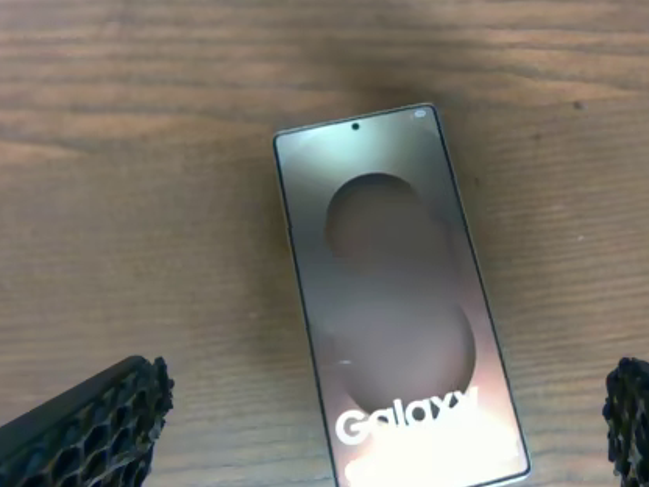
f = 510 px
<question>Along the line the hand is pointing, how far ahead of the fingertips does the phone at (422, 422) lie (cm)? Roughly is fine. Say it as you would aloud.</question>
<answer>seven centimetres</answer>
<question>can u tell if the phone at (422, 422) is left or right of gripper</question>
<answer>right</answer>
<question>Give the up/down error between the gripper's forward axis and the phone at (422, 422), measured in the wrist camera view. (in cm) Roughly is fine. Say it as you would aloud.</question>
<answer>down by nine centimetres</answer>
